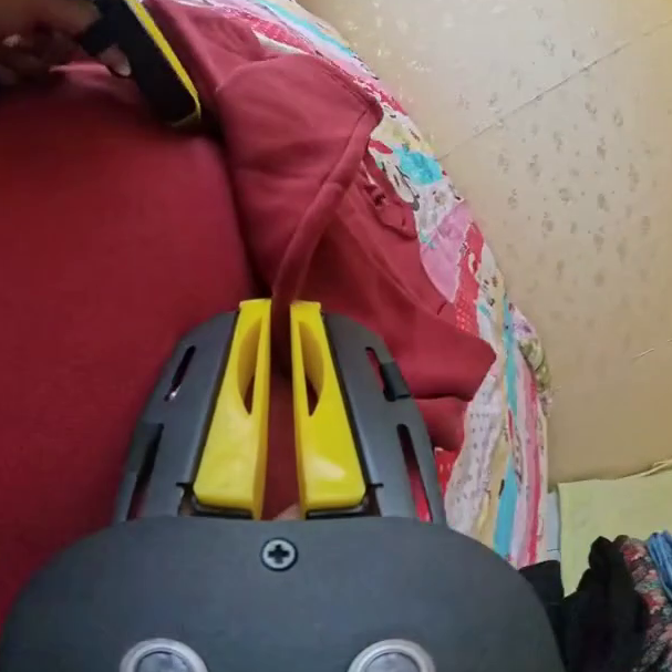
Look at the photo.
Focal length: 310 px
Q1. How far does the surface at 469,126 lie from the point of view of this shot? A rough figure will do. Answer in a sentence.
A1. The distance from the camera to the surface at 469,126 is 1190 mm.

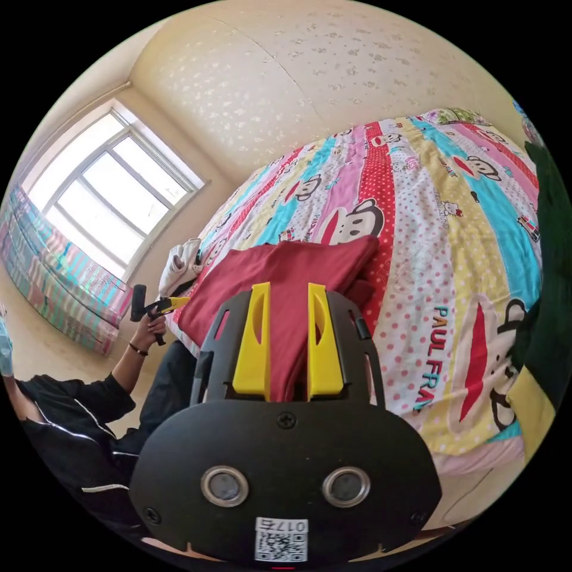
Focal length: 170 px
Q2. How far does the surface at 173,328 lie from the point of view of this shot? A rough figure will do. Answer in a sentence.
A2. The distance from the camera to the surface at 173,328 is 659 mm.

